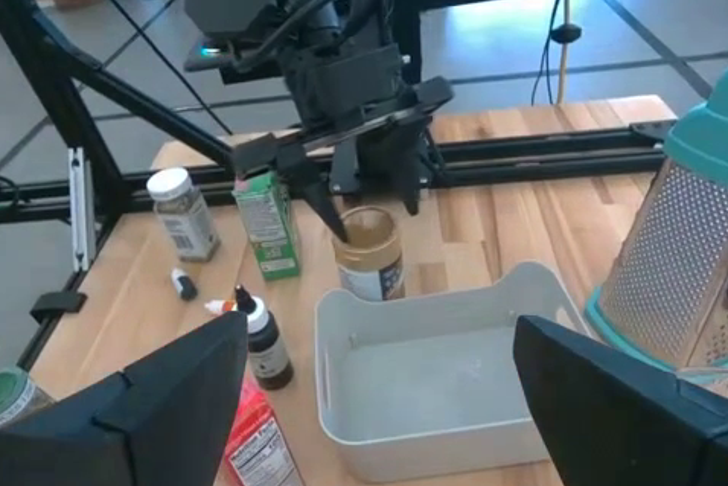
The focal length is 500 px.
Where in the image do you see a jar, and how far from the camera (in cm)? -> (370, 255), 40.6 centimeters
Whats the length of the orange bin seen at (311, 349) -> This image doesn't seem to have an orange bin in it.
